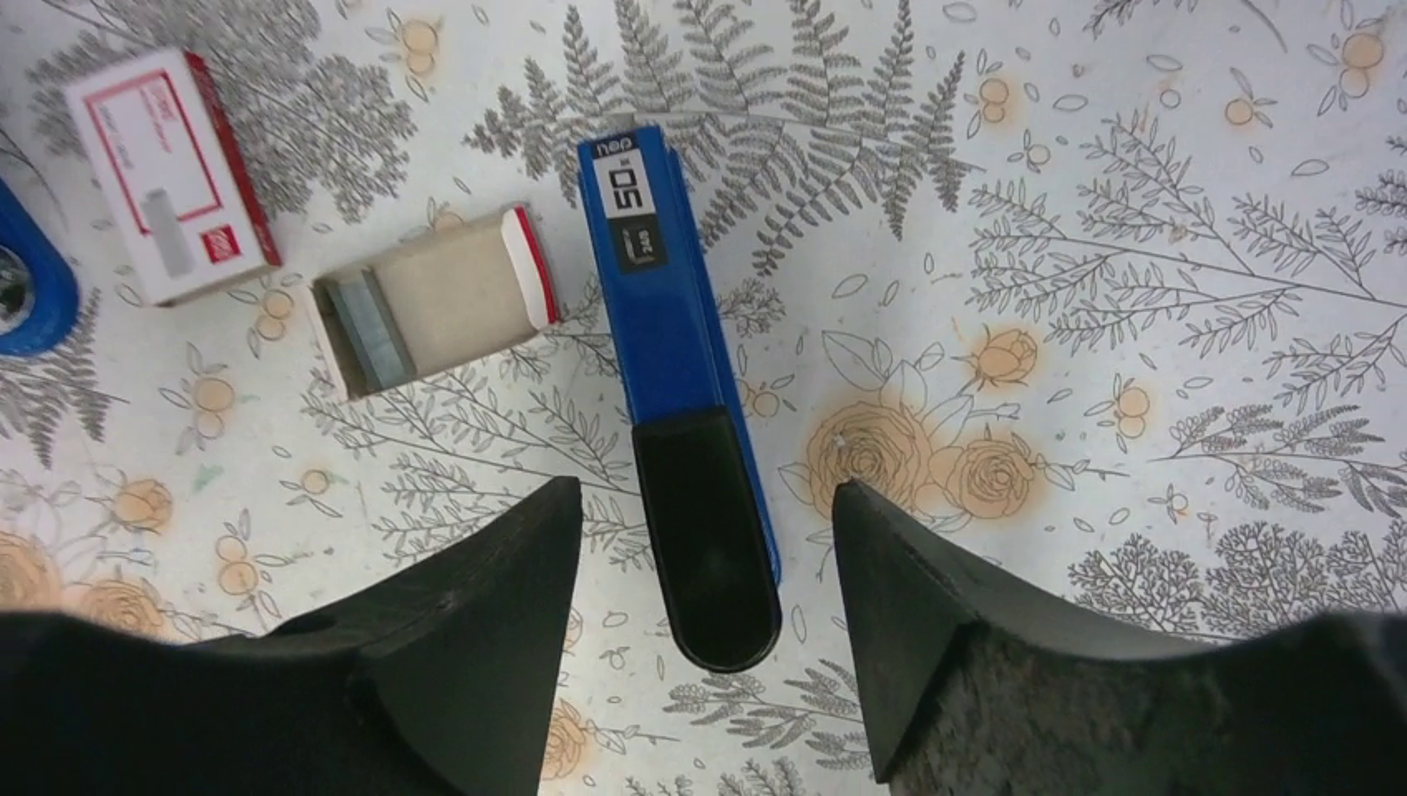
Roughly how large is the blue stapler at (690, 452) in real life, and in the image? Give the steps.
Real span ≈ 14.2 cm
Edges: (613, 134), (743, 669)
Span in pixels = √((743 - 613)² + (669 - 134)²) = 551 px
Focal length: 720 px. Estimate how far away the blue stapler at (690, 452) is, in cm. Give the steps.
Distance = focal length · real span / span in pixels = 720 · 14.2 / 551 = 18.6 cm
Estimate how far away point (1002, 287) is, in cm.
22.9
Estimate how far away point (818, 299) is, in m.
0.23
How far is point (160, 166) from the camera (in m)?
0.21
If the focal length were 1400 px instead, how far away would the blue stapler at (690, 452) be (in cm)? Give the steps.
Distance = focal length · real span / span in pixels = 1400 · 14.2 / 551 = 36.1 cm
